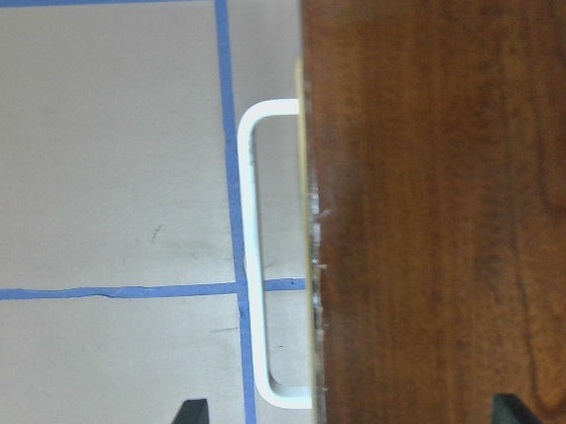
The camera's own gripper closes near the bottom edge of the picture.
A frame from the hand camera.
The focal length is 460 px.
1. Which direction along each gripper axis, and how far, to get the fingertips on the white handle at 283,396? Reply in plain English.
Measured from the fingertips in the gripper frame, the white handle at 283,396 lies 2.9cm left, 4.0cm down and 9.3cm forward.
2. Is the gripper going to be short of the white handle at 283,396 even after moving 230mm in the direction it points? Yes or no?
no
